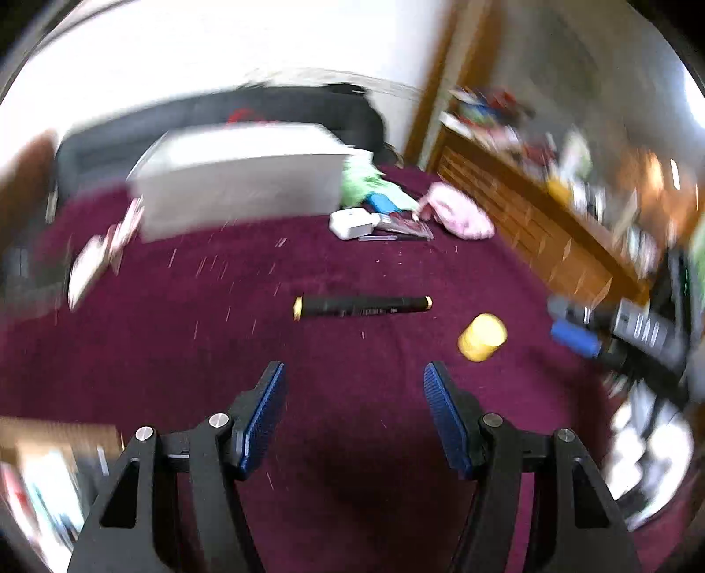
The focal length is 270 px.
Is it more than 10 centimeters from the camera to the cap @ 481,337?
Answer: yes
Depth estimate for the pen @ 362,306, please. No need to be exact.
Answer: Estimated at 27 centimeters.
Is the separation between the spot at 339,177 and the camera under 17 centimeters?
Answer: no
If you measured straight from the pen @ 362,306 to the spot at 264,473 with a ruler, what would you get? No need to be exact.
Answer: Around 17 centimeters, point to point.
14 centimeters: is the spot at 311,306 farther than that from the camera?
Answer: yes
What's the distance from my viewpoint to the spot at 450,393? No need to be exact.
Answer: The depth is 9 centimeters.
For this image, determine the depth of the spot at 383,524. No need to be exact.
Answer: 14 centimeters, roughly.
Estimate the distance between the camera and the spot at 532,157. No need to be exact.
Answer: I'd say 76 centimeters.
